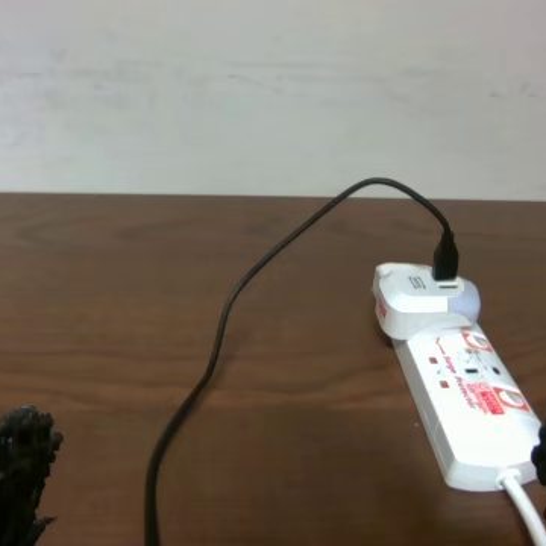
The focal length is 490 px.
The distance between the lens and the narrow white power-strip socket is 11 inches.
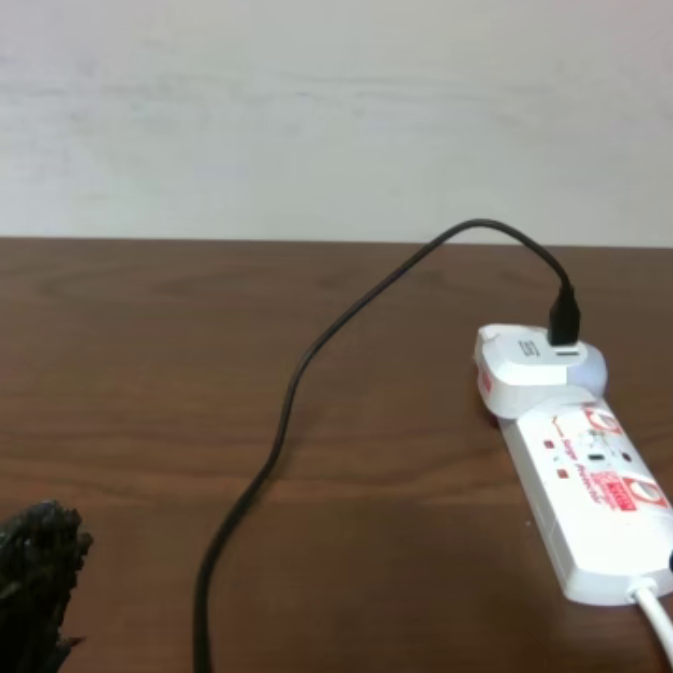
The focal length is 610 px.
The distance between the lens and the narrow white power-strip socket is 11 inches.
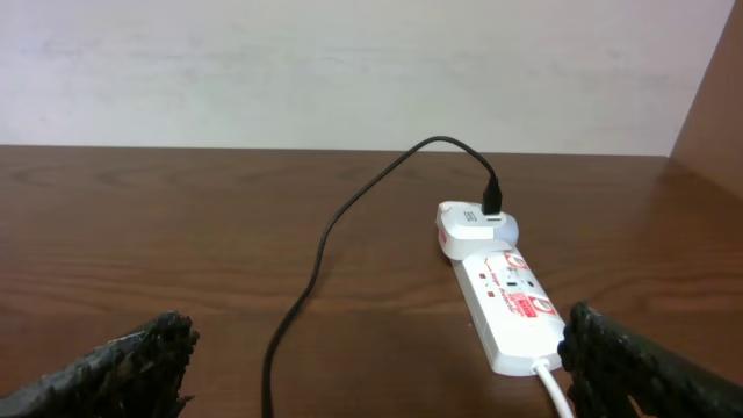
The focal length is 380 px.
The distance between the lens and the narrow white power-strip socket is 11 inches.
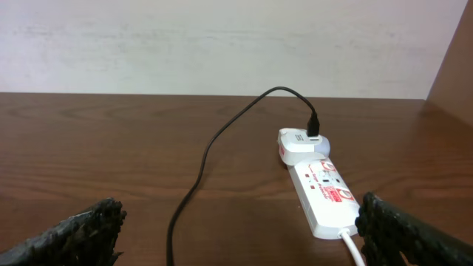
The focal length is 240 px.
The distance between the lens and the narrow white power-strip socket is 11 inches.
